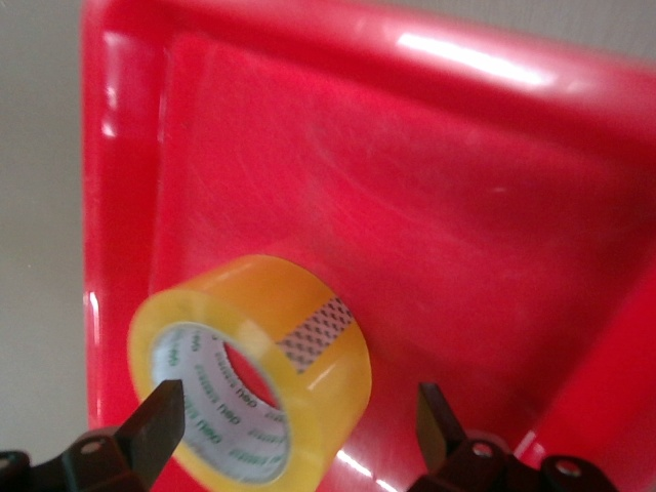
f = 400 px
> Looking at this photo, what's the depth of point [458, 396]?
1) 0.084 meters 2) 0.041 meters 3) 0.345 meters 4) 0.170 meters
4) 0.170 meters
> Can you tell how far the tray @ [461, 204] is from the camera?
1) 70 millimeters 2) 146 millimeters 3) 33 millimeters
2) 146 millimeters
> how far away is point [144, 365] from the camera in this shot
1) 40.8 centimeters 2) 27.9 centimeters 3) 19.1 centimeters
3) 19.1 centimeters
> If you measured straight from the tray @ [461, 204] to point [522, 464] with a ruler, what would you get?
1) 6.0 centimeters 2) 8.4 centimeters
2) 8.4 centimeters
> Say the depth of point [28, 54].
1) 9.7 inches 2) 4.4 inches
1) 9.7 inches
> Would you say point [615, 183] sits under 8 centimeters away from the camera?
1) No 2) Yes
1) No
